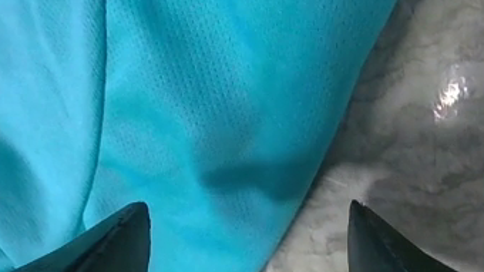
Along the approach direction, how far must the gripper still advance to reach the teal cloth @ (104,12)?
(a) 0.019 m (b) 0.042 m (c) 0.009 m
b
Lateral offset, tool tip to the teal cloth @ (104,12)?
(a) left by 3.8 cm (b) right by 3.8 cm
a
